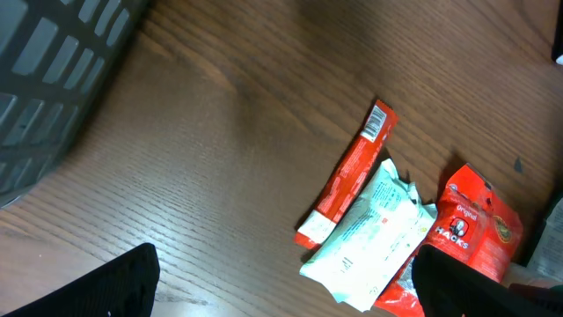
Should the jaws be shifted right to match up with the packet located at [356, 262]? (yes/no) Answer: Yes.
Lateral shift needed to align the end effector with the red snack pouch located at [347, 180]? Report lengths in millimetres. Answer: 60mm to the right.
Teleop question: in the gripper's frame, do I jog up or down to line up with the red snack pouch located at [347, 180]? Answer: Down.
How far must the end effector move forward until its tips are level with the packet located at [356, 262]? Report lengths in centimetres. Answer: 12.1cm.
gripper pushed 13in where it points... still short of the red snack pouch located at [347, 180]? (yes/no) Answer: No.
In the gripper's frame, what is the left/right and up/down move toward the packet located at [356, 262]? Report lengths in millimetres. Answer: 67mm to the right, 127mm down.
